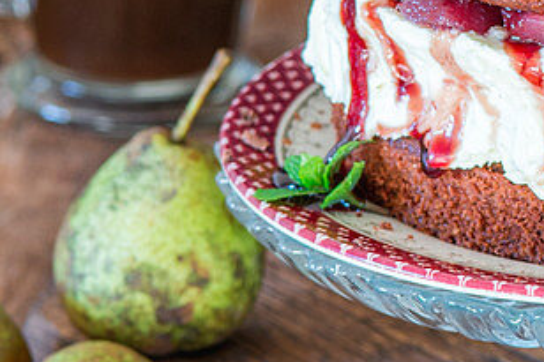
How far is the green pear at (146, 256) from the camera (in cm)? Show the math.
Edge pixels: (159, 129), (159, 355)
Real span ≈ 5.9 cm
Span in pixels = 355 - 129 = 226 px
Focal length ≈ 5390 px
Distance = focal length * real span / span in pixels = 5390 * 5.9 / 226 = 140.7 cm
